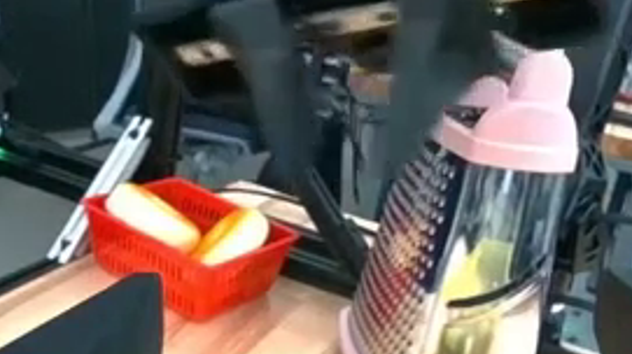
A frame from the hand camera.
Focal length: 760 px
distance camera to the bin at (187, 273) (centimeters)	58
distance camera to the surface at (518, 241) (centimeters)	46
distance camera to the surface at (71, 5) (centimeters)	320
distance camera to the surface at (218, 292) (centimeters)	59
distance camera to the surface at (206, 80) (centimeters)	33
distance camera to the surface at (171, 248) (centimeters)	59
